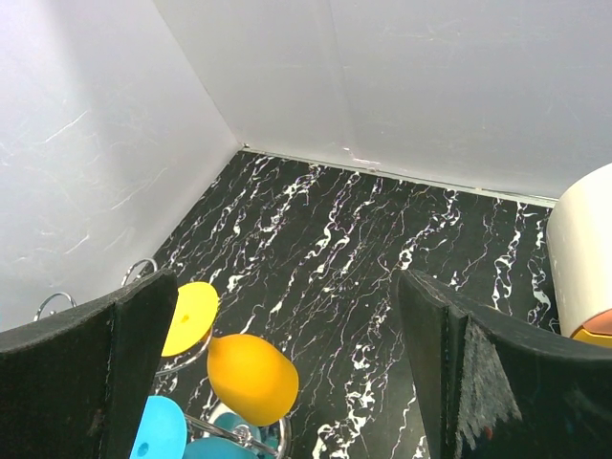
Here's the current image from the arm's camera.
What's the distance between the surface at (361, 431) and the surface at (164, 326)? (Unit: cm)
About 48.9 centimeters apart.
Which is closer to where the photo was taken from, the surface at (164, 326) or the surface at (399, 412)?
The surface at (164, 326) is nearer.
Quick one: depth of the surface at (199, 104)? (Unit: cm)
Approximately 93.7 centimeters.
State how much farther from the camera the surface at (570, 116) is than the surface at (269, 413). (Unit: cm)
14.8 centimeters.
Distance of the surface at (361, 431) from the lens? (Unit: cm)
It's 53.5 centimeters away.
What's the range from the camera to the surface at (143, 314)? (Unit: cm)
The depth is 11.6 centimeters.
